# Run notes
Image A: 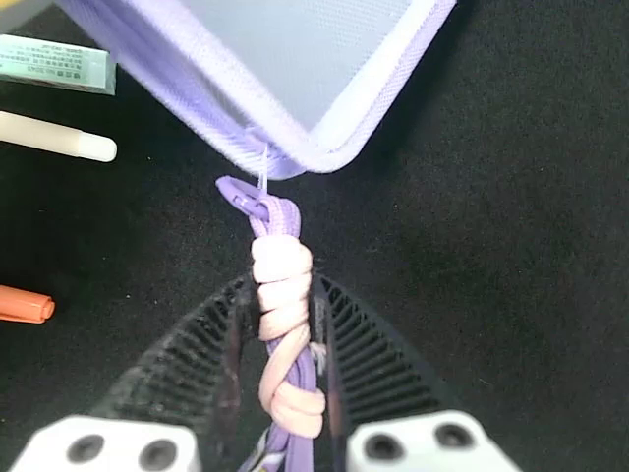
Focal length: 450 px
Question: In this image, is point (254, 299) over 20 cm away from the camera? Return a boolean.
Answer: False

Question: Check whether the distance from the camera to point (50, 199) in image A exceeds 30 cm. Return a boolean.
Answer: False

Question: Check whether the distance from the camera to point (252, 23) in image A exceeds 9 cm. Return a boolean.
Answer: True

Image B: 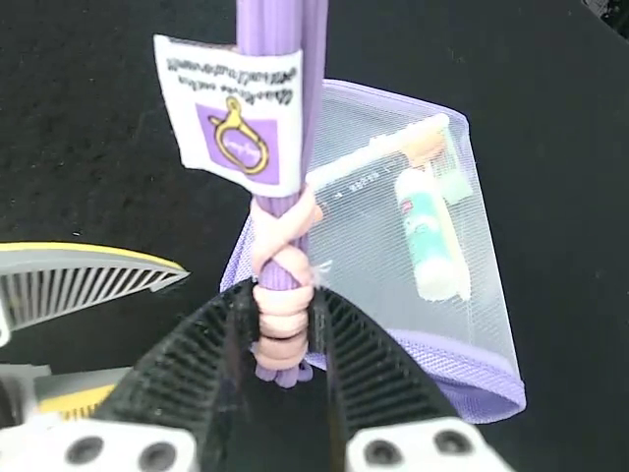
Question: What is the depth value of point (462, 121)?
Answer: 32.3 cm.

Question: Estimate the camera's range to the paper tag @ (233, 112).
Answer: 9.0 cm.

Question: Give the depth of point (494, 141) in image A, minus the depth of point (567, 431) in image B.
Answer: -8.8 cm.

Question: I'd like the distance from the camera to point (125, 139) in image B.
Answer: 30.0 cm.

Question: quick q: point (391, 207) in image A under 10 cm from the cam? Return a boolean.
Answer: False

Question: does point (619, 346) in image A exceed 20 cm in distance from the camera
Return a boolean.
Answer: True

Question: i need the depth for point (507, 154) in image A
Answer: 23.9 cm.

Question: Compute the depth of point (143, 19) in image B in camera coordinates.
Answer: 30.6 cm.

